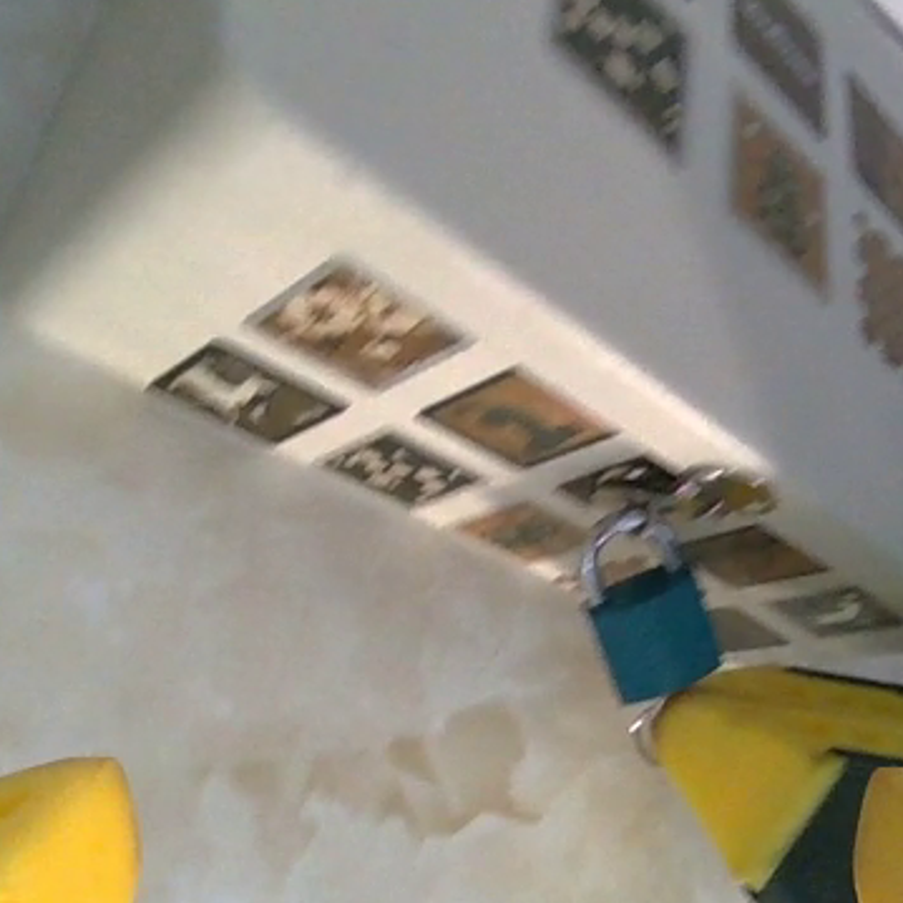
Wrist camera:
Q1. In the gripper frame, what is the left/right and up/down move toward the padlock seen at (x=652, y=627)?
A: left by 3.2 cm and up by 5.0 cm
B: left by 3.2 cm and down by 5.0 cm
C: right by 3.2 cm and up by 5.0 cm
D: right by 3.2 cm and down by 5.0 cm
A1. D

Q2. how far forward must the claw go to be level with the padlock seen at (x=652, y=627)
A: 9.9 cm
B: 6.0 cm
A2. A

